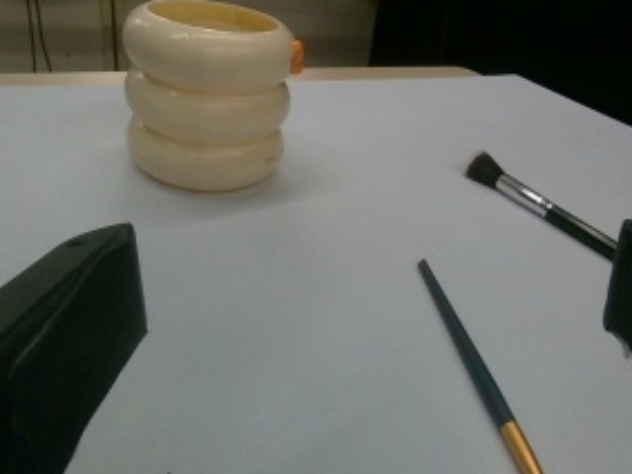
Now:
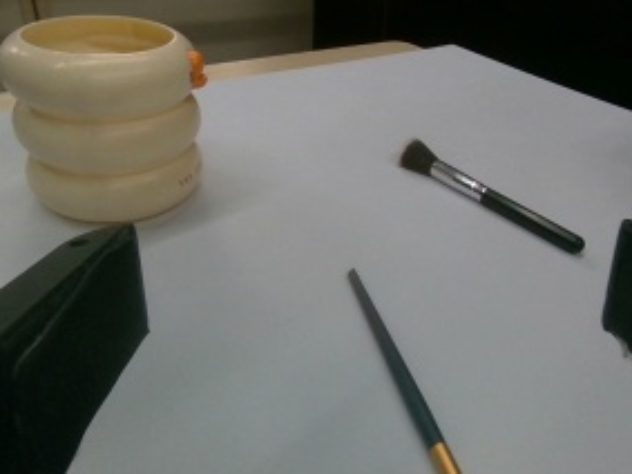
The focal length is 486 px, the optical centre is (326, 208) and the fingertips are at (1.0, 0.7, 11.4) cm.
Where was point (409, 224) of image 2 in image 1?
[476, 228]
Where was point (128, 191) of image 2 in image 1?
[219, 162]
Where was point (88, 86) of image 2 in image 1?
[202, 56]
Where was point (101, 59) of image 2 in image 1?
[215, 34]
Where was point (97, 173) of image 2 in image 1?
[195, 141]
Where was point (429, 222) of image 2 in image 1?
[495, 229]
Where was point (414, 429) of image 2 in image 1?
[483, 407]
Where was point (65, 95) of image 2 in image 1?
[181, 62]
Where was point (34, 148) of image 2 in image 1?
[143, 112]
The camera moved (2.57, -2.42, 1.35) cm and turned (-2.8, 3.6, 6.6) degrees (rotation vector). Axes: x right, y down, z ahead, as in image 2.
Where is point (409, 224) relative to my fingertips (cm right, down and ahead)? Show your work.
In image 1: (476, 228)
Lens distortion: small
With the camera's turn undone = (476, 228) rotated by (2.8, -3.6, -6.6) degrees = (443, 189)
Shift in y = 189 - 224 = -35 px
Pixels from centre = 189 - 208 = -19 px
Depth = (focal length × move down - pixels from centre × move ahead) / shift = (486 × (-2.42) - (-19) × 1.35) / (-35) = (-1176.12 - (-25.65)) / (-35) = -1150.47 / (-35) = 32.9 cm
Right of the camera = (x - centre x) × depth / focal length = (409 - 326) × 32.9 / 486 = 5.6 cm
Down from the camera = (y - centre y) × depth / focal length = (224 - 208) × 32.9 / 486 = 1.1 cm
From the fingertips = (right, down, depth) - fingertips = (5.6, 1.1, 32.9) - (1.0, 0.7, 11.4) = (4.6, 0.4, 21.5) cm
Between the fingers? no
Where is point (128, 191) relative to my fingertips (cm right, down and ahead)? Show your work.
In image 1: (219, 162)
Lens distortion: small
With the camera's turn undone = (219, 162) rotated by (2.8, -3.6, -6.6) degrees = (180, 152)
Shift in x = 180 - 128 = 52 px
Pixels from centre = 180 - 326 = -146 px
Depth = (focal length × move right - pixels from centre × move ahead) / shift = (486 × 2.57 - (-146) × 1.35) / 52 = (1249.02 - (-197.1)) / 52 = 1446.12 / 52 = 27.8 cm
Right of the camera = (x - centre x) × depth / focal length = (128 - 326) × 27.8 / 486 = -11.3 cm
Down from the camera = (y - centre y) × depth / focal length = (191 - 208) × 27.8 / 486 = -1.0 cm
From the fingertips = (right, down, depth) - fingertips = (-11.3, -1.0, 27.8) - (1.0, 0.7, 11.4) = (-12.3, -1.7, 16.4) cm
Between the fingers? no
